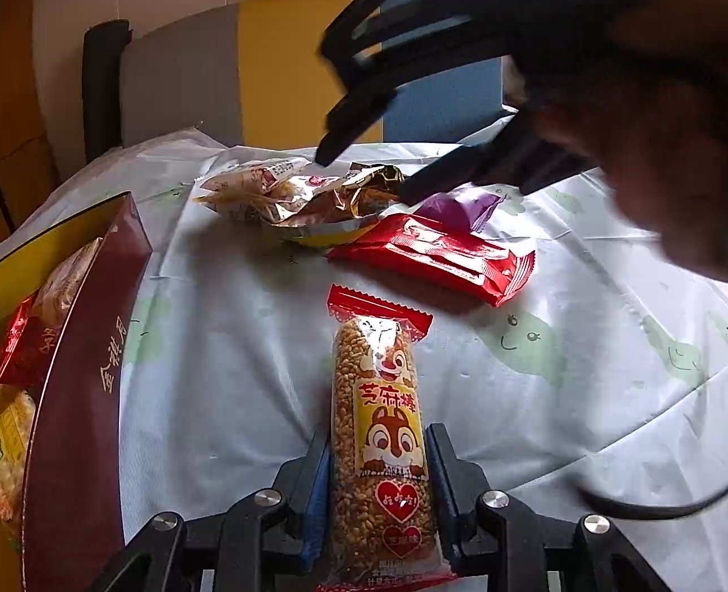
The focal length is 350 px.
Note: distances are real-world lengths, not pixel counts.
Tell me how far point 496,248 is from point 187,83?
3.134 ft

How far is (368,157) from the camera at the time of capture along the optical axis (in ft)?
1.223

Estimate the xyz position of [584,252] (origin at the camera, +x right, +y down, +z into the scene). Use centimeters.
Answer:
(18.1, -4.2, 24.5)

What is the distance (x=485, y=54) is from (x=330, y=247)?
0.148 metres

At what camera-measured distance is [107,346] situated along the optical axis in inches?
4.97

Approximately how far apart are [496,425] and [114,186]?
530mm

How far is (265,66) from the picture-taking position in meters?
0.751

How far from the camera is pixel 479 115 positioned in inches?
35.38

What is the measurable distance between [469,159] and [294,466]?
0.154 meters

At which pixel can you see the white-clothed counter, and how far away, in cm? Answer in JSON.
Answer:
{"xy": [584, 376], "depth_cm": 14.7}

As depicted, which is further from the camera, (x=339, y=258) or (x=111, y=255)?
(x=339, y=258)

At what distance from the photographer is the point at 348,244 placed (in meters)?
0.210

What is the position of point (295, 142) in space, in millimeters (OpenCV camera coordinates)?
(-187, -424, 870)

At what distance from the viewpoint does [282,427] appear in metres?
0.126

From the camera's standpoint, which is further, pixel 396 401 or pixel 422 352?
pixel 422 352

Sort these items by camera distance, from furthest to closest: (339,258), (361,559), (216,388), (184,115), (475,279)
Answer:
(184,115) > (339,258) > (475,279) > (216,388) > (361,559)

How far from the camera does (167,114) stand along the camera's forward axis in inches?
29.71

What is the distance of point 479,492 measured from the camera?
0.239ft
